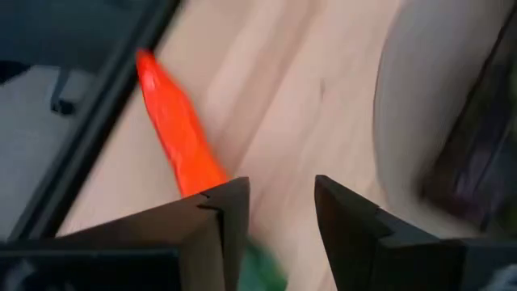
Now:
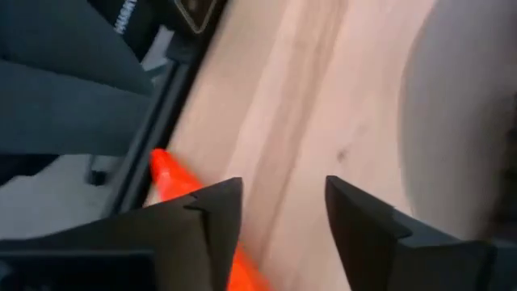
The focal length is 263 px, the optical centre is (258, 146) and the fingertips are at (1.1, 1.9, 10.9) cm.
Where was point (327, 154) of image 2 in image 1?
[310, 85]
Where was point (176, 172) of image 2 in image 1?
[162, 78]
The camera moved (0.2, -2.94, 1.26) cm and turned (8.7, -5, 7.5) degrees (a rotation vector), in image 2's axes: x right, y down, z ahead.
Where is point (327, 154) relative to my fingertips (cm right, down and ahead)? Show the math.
Same point in image 1: (310, 85)
Lens distortion: small
With the camera's turn undone = (310, 85) rotated by (-8.7, 5, -7.5) degrees = (327, 117)
Disparity in y = 117 - 154 = -37 px
Pixels from centre = 117 - 146 = -29 px
Depth = (focal length * move down - pixels from centre * move ahead) / disparity = (263 * (-2.94) - (-29) * 1.26) / (-37) = (-773.22 - (-36.54)) / (-37) = -736.68 / (-37) = 19.9 cm
Right of the camera = (x - centre x) * depth / focal length = (327 - 258) * 19.9 / 263 = 5.2 cm
Down from the camera = (y - centre y) * depth / focal length = (154 - 146) * 19.9 / 263 = 0.6 cm
Offset = (right, down, depth) - fingertips = (5.2, 0.6, 19.9) - (1.1, 1.9, 10.9) = (4.1, -1.3, 9.0) cm
Would closing now pinch that exact spot? no
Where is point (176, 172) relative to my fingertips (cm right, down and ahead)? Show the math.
Same point in image 1: (162, 78)
Lens distortion: small
With the camera's turn undone = (162, 78) rotated by (-8.7, 5, -7.5) degrees = (184, 131)
Disparity in y = 131 - 172 = -41 px
Pixels from centre = 131 - 146 = -15 px
Depth = (focal length * move down - pixels from centre * move ahead) / disparity = (263 * (-2.94) - (-15) * 1.26) / (-41) = (-773.22 - (-18.9)) / (-41) = -754.32 / (-41) = 18.4 cm
Right of the camera = (x - centre x) * depth / focal length = (176 - 258) * 18.4 / 263 = -5.7 cm
Down from the camera = (y - centre y) * depth / focal length = (172 - 146) * 18.4 / 263 = 1.8 cm
Offset = (right, down, depth) - fingertips = (-5.7, 1.8, 18.4) - (1.1, 1.9, 10.9) = (-6.8, -0.1, 7.5) cm
Would closing now pinch that exact spot? no
